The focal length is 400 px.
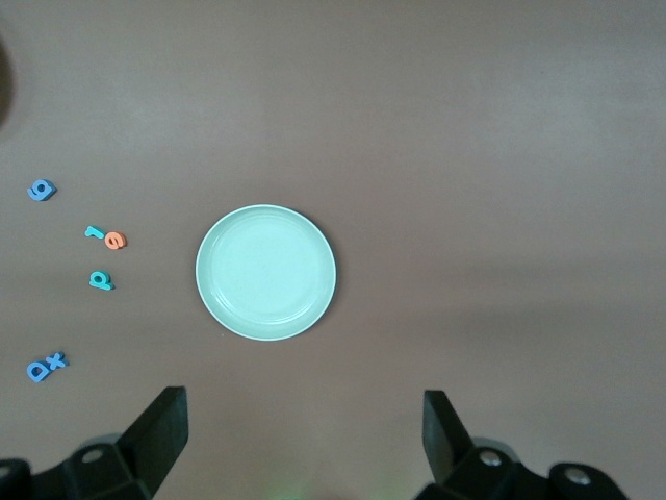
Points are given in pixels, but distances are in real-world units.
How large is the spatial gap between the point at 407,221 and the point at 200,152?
1.010ft

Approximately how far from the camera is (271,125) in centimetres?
55.4

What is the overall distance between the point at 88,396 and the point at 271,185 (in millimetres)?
452

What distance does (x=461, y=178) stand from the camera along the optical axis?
565 mm

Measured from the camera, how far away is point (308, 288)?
592 millimetres

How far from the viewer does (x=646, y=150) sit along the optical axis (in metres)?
0.553

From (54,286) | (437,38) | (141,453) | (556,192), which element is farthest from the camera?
(54,286)

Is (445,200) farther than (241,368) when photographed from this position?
No

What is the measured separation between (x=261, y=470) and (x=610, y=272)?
24.68 inches

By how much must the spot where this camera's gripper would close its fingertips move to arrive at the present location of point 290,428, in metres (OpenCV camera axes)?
(-0.061, 0.225, 0.483)

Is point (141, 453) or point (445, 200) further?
point (445, 200)

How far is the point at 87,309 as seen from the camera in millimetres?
612

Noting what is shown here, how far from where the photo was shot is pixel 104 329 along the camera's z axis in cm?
61.8

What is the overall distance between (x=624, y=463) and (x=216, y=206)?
0.758 metres

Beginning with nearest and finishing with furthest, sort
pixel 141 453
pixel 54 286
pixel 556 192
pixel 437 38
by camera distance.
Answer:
pixel 141 453, pixel 437 38, pixel 556 192, pixel 54 286

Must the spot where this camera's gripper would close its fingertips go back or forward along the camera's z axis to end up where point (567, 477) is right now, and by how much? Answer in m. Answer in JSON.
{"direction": "back", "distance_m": 0.068}

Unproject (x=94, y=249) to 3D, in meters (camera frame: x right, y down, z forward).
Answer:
(-0.358, -0.003, 0.593)

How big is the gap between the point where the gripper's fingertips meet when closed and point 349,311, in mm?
444

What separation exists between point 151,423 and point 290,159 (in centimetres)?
47.7

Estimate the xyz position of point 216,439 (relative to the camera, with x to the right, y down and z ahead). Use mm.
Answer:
(-193, 305, 652)

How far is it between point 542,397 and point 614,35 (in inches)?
20.62

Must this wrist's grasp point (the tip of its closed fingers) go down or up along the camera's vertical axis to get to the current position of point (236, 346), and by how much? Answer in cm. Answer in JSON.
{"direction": "down", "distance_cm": 8.6}

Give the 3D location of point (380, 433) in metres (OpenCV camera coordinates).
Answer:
(0.072, 0.293, 0.645)

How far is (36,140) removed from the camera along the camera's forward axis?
56.3cm

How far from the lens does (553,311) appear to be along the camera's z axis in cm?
60.0

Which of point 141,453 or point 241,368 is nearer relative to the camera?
point 141,453

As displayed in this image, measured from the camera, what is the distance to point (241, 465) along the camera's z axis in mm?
661
